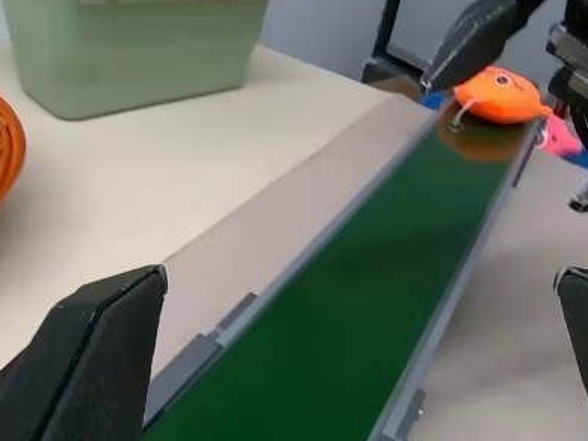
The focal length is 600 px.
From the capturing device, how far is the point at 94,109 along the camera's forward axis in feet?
1.898

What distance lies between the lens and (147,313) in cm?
9.2

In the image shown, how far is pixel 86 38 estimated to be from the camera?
52.6cm

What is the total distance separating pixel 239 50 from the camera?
69.1cm

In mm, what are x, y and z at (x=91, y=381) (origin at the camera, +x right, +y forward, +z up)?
(-23, 68, -19)

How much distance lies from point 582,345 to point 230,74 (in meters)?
0.651

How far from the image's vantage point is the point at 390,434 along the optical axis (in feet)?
0.838

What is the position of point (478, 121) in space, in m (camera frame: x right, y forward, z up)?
(0.189, 0.611, 0.101)

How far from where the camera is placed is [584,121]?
0.789ft

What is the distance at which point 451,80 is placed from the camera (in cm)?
21.8

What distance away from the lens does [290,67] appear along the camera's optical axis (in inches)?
32.70

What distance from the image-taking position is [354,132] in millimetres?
686

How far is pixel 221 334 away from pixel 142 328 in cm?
19.5

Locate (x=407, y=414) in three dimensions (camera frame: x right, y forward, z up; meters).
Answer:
(0.052, 0.267, -0.089)
